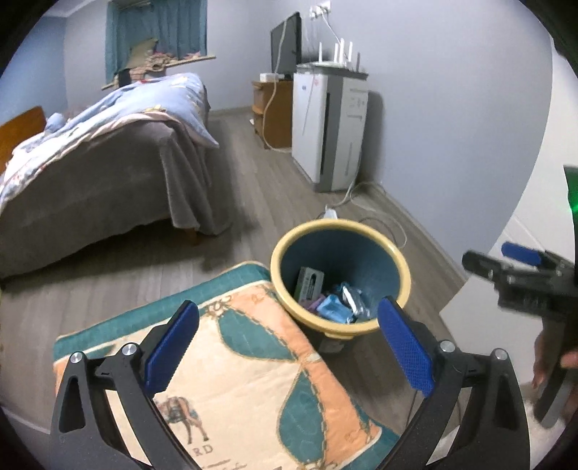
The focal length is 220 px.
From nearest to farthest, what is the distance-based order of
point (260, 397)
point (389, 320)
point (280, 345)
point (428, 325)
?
point (389, 320) < point (260, 397) < point (280, 345) < point (428, 325)

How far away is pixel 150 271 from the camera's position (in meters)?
0.679

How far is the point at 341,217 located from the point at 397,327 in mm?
868

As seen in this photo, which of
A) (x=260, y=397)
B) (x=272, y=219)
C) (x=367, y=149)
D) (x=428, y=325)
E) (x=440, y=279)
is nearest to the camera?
(x=260, y=397)

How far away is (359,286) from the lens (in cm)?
53.9

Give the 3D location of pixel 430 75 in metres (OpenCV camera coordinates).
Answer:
(0.490, -0.568, 0.495)

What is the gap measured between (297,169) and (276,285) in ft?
3.395

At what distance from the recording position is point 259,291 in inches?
14.63

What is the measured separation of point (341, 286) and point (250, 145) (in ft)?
4.515

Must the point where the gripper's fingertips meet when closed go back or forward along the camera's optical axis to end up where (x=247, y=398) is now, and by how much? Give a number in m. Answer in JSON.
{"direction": "forward", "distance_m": 0.114}

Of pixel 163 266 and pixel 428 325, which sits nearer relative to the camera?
pixel 428 325

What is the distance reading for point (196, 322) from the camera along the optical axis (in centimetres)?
10.4

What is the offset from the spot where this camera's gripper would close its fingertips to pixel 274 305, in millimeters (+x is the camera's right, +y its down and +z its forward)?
(-24, 74, 222)

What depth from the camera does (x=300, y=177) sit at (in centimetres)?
118.2

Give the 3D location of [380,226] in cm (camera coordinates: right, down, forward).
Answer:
(38.7, -5.4, 89.0)

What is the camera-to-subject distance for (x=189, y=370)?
267mm

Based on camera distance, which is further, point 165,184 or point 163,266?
point 163,266

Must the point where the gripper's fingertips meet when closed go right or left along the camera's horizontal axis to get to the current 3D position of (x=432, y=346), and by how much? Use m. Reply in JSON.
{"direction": "right", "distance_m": 0.056}

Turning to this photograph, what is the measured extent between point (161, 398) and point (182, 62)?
10.715 ft

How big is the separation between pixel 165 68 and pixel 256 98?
69.72 inches

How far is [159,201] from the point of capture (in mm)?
610

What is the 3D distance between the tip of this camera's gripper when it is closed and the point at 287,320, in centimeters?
22.4

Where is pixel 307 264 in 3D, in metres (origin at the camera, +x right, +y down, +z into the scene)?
(0.042, 0.060, 0.517)

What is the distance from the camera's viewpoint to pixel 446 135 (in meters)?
0.547

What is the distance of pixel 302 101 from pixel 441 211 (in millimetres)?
782

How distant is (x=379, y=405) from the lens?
1.293 ft

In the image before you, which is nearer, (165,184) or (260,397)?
(260,397)
